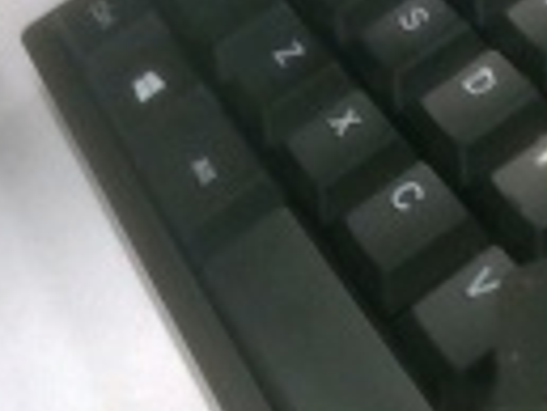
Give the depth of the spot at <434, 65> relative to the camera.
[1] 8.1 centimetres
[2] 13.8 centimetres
2
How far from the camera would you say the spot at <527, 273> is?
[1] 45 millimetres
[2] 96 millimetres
2
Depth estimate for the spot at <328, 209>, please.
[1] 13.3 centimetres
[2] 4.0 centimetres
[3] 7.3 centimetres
1
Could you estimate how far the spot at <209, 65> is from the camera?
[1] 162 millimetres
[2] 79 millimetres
1
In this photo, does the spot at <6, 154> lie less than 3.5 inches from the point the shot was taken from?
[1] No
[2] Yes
1
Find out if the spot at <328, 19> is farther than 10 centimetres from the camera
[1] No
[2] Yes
2
